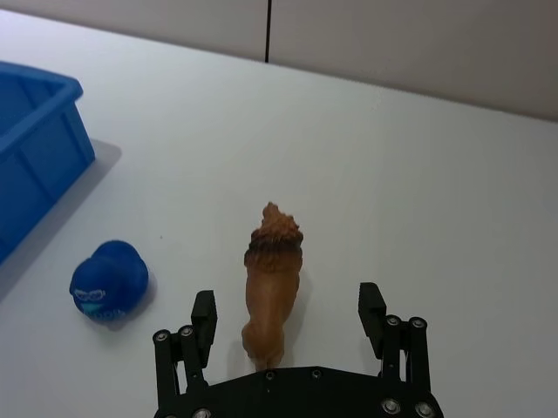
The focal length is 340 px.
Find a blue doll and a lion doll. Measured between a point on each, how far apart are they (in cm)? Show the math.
Blue doll: at (109, 280), depth ≈ 19.3 cm
Lion doll: at (272, 282), depth ≈ 18.2 cm
Gap in the image plane ≈ 9.2 cm
Depth gap = 19.3 − 18.2 = 1.1 cm
Straight-line distance = √(gap in the image plane² + depth gap²) = √(9.2² + 1.1²) = 9.3 cm
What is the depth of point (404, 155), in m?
0.342
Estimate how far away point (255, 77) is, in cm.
41.6
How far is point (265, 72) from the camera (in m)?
0.423
